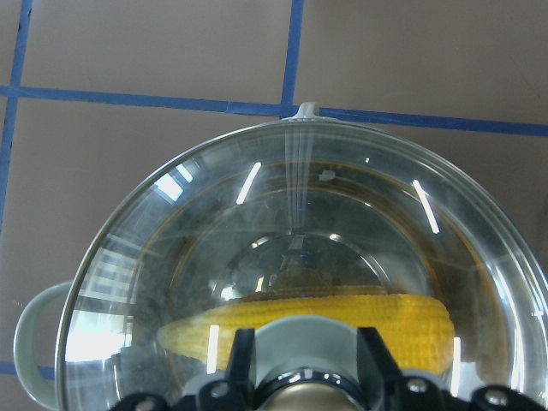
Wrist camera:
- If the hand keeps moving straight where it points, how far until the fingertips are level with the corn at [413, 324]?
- 6.3 cm
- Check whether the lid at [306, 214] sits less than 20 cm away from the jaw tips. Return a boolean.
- True
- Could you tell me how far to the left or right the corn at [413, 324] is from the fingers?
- 6.6 cm to the right
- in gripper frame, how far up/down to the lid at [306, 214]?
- 4.2 cm up
